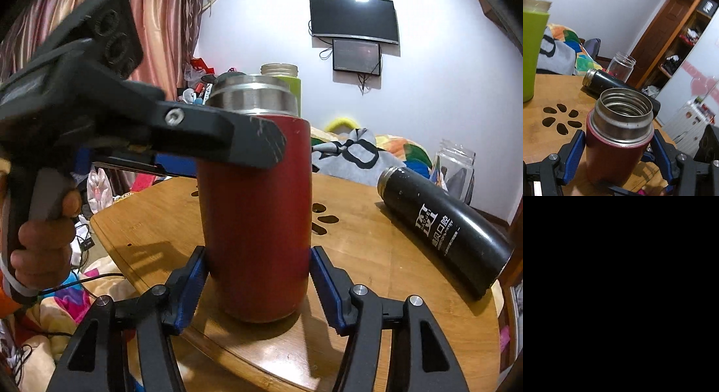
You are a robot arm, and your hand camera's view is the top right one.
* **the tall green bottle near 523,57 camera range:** 145 mm
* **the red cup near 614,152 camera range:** 90 mm
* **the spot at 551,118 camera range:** 201 mm
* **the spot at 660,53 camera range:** 1465 mm
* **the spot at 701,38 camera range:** 1140 mm
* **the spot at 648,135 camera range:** 101 mm
